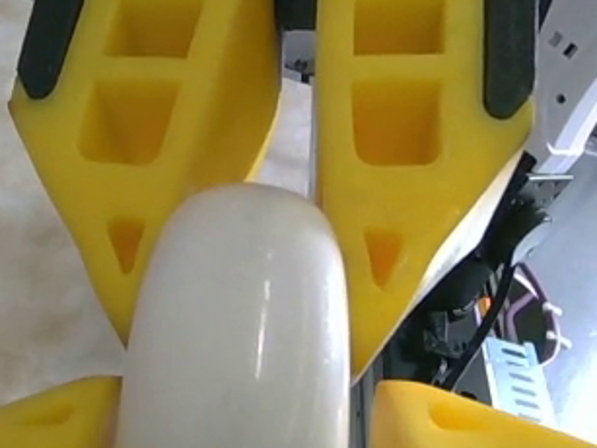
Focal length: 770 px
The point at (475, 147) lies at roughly ninety millimetres from the camera.
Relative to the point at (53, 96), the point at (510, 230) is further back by three hundred sixty-nine millimetres.
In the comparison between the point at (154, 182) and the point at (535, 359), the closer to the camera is the point at (154, 182).
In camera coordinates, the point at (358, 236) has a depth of ninety millimetres.
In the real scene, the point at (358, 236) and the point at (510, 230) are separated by three hundred ninety millimetres, point to point.
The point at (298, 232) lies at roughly seventy-six millimetres from the camera.
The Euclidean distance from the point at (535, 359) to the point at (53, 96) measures five hundred eighteen millimetres.
